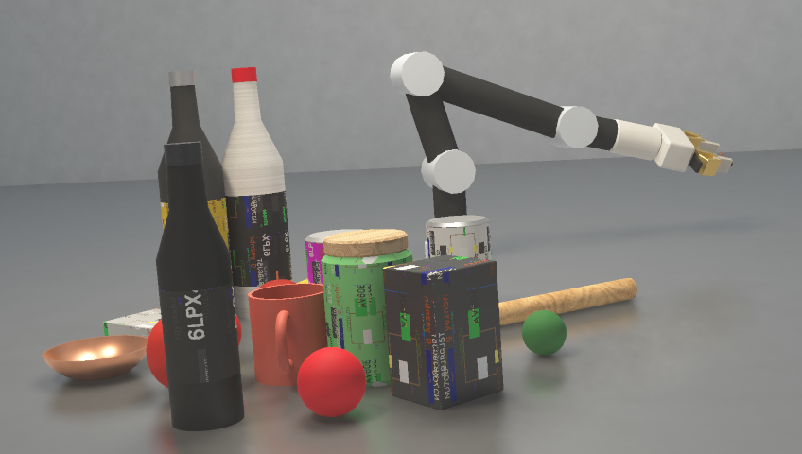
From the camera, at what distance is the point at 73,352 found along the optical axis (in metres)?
1.068

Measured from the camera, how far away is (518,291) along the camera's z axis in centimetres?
131.2

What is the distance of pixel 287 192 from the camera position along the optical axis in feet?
9.602

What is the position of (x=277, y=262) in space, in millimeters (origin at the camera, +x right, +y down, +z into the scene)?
(-149, 43, 1255)

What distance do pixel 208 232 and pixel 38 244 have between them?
142.2 centimetres

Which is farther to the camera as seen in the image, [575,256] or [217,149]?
[217,149]

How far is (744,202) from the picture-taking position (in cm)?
202.7

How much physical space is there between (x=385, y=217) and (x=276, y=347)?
1289mm

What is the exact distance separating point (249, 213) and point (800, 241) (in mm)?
832

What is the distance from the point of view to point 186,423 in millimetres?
840

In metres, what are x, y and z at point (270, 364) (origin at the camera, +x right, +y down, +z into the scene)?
(-0.120, 0.127, 0.955)

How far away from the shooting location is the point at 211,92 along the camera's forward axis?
12.257ft

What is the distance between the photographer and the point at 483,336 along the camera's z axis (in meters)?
0.875

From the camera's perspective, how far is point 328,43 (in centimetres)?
359.1

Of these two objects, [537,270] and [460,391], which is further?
[537,270]

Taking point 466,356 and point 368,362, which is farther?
point 368,362

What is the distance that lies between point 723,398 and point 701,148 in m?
0.923

